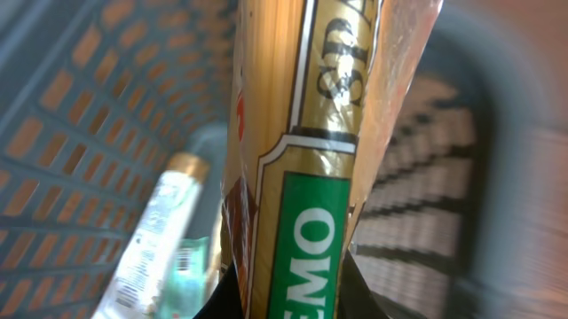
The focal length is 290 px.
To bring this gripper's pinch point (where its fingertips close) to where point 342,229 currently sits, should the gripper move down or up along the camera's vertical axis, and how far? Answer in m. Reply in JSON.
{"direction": "up", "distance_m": 0.021}

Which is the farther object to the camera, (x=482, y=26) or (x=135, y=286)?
(x=135, y=286)

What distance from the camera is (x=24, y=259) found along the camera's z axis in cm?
20.8

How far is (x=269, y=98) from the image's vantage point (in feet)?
0.17

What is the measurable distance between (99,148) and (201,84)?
0.12 m

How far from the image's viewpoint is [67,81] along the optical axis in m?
0.19

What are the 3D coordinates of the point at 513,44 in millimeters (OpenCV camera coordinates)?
(127, -65, 159)

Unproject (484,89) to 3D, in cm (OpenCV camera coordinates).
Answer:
(11.4, -4.1, 16.5)

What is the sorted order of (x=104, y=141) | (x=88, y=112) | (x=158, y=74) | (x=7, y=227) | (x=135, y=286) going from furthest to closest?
(x=135, y=286) → (x=158, y=74) → (x=104, y=141) → (x=88, y=112) → (x=7, y=227)

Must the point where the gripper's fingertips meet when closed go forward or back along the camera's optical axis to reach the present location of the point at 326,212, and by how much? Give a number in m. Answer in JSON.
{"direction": "back", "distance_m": 0.045}

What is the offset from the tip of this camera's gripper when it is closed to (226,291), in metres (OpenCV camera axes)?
(-0.012, -0.004, -0.031)

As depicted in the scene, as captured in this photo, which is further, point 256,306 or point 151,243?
point 151,243

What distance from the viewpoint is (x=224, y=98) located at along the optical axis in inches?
13.12

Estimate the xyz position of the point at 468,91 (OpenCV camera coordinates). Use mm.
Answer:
(112, -42, 175)

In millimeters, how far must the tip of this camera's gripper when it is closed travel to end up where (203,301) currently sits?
288

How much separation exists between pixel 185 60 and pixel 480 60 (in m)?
0.24

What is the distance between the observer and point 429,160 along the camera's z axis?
21.1 centimetres

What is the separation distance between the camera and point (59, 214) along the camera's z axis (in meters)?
0.22

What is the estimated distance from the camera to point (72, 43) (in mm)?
187

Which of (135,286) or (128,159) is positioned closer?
(128,159)

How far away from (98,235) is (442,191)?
0.993 feet

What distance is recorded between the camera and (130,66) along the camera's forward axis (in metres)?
0.24

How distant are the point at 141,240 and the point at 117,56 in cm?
20.2

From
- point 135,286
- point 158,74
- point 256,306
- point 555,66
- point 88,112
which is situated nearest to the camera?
point 256,306

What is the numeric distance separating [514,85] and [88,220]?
0.33 metres

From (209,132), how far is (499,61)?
1.049 feet

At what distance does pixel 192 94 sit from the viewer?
32.0 cm
